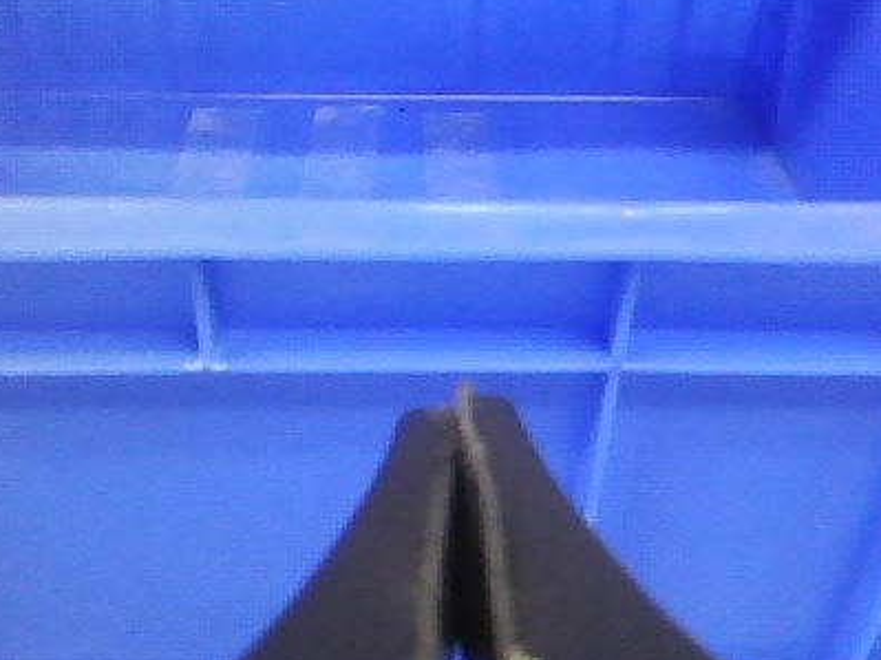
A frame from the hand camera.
<question>Robot self-check: advance 300 mm in gripper direction; still short of the deep blue crate at (219, 91)?</question>
<answer>Yes.</answer>
<question>I need to line up with the deep blue crate at (219, 91). How far sideways (mm)? Tell me briefly.</question>
<answer>Probably 98 mm to the left.</answer>
